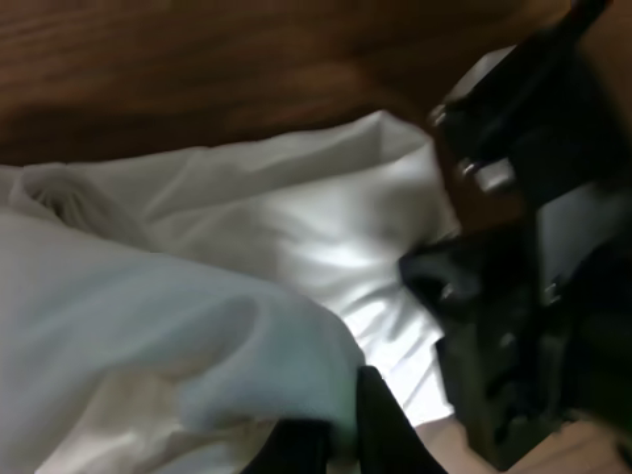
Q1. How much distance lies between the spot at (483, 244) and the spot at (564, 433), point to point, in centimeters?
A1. 18 cm

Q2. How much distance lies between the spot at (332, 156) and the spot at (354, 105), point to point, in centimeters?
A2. 4 cm

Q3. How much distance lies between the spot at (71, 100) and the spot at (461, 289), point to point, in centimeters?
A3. 21 cm

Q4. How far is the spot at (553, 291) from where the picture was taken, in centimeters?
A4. 12 cm

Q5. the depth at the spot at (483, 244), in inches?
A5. 6 in

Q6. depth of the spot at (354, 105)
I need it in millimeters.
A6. 244 mm

